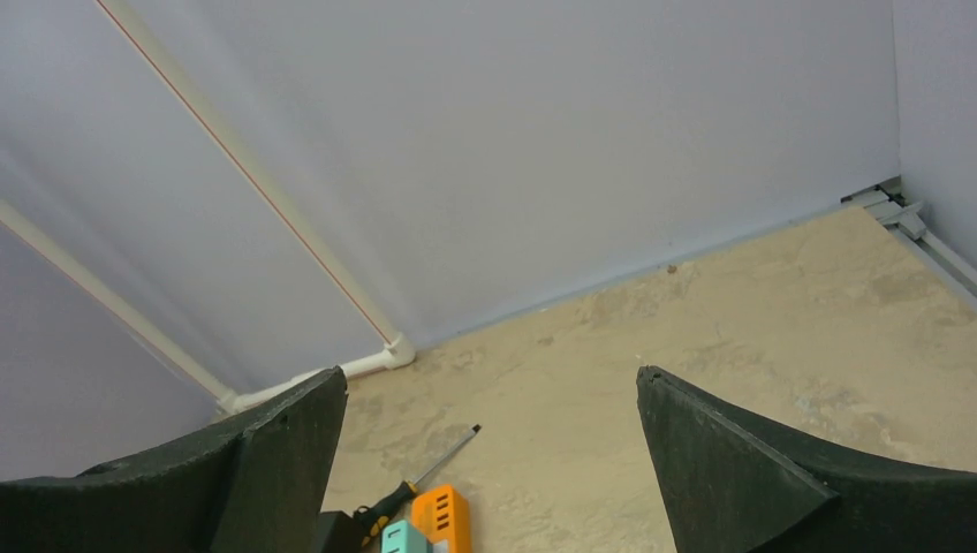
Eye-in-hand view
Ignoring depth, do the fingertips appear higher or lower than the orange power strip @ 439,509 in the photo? Higher.
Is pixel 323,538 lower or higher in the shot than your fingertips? Lower.
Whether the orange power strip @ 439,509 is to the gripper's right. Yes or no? No.
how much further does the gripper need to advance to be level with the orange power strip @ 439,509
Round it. 4 inches.
